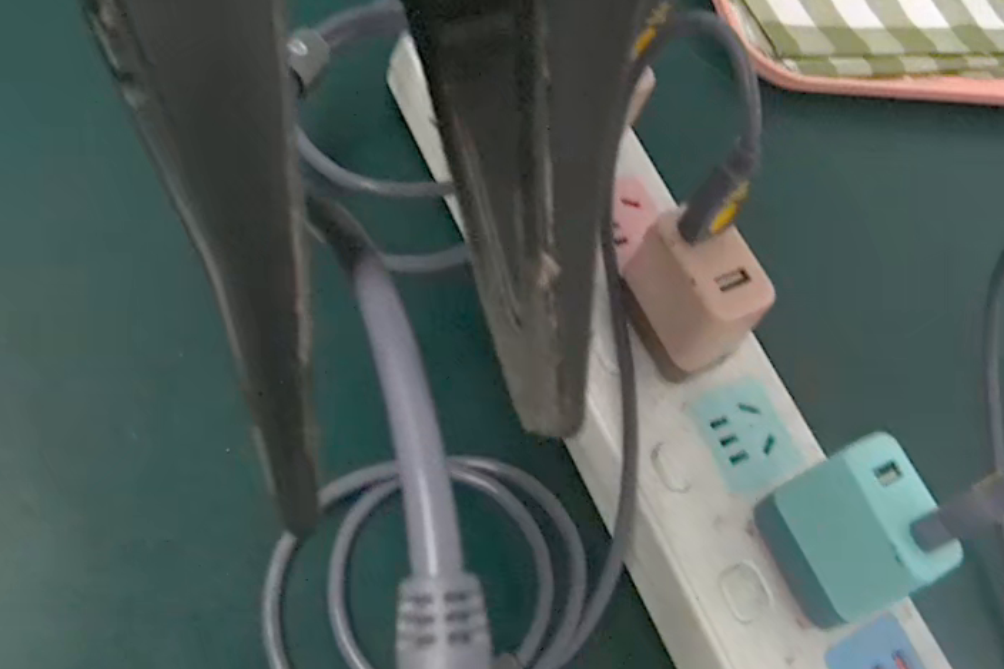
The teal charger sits eleven inches from the camera.
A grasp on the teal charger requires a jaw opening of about two inches.
